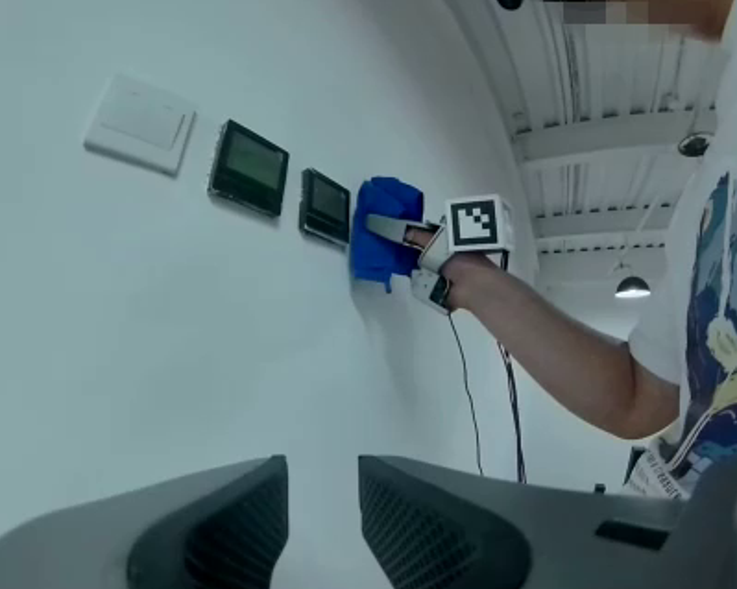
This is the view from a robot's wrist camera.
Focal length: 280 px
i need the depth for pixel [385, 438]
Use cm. 42.6
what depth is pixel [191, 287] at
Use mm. 225
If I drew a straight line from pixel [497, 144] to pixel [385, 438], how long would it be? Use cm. 165.2
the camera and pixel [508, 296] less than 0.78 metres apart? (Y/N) Y
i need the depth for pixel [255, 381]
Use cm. 26.5
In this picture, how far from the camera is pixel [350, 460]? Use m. 0.359
